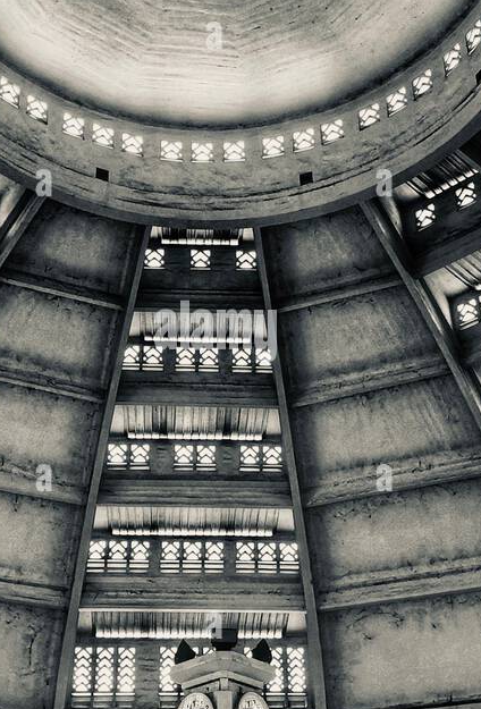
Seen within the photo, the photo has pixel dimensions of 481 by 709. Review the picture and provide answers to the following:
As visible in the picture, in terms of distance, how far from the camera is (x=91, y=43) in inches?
908

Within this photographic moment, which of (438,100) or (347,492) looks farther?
(347,492)

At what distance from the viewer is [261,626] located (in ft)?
87.7

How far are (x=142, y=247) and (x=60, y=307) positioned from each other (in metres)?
2.29

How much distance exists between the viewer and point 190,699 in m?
19.7

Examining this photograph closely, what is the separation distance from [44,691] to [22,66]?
1366cm

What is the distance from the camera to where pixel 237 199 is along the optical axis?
2294cm

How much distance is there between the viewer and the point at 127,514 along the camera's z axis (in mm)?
26254

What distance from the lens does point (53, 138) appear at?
22452 mm

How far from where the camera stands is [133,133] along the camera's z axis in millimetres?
23334

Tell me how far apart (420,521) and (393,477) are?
1.28 metres

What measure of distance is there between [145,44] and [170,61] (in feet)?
1.98

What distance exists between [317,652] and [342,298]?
8084mm

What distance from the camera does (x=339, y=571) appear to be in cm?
2625

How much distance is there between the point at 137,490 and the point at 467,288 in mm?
8473

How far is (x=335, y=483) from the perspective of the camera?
25874 mm

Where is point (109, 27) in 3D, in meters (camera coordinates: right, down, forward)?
(-2.60, -6.47, 23.00)

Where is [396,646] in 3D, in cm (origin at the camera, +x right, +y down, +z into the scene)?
(353, 661, 2603)

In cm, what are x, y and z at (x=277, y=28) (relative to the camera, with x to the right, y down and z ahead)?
(73, -647, 2315)

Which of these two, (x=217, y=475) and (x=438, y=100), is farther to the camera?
(x=217, y=475)
